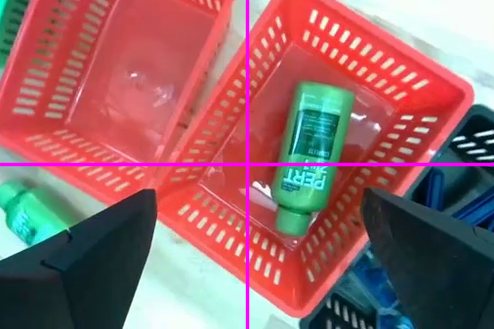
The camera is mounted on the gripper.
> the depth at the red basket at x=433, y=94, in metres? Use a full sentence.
In this image, the depth of the red basket at x=433, y=94 is roughly 0.173 m.
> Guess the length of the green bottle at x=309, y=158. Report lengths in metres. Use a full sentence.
At its longest, the green bottle at x=309, y=158 measures roughly 0.097 m.
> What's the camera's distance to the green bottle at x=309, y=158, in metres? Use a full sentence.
The distance from the camera to the green bottle at x=309, y=158 comes out to 0.197 m.
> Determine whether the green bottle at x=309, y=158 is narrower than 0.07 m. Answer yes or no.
Yes.
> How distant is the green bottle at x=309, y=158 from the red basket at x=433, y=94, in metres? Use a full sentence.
The distance separating the red basket at x=433, y=94 and the green bottle at x=309, y=158 is roughly 0.076 m.
